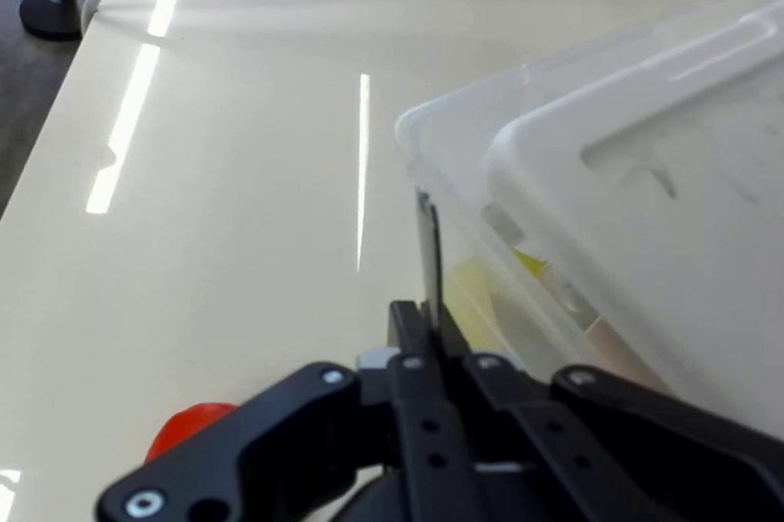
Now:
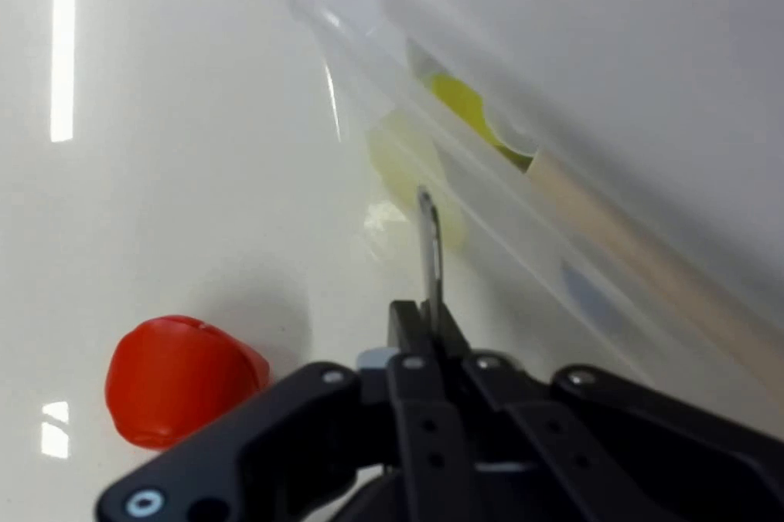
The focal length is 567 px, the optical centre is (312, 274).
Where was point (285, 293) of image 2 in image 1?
hidden
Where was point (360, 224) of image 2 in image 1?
hidden
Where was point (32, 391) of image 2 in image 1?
[62, 444]
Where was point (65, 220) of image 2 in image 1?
[134, 290]
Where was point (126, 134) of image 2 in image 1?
[207, 227]
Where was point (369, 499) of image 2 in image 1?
on the gripper
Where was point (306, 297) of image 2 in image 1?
hidden
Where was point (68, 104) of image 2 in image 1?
[161, 190]
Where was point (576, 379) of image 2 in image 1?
on the gripper
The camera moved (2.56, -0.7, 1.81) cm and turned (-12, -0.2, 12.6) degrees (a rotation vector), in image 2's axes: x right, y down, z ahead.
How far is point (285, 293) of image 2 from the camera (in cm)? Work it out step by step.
In image 1: hidden, so can't triangulate
Depth by eye: about 25.0 cm
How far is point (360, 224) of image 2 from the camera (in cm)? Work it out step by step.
In image 1: hidden, so can't triangulate
Depth by eye: about 25.8 cm
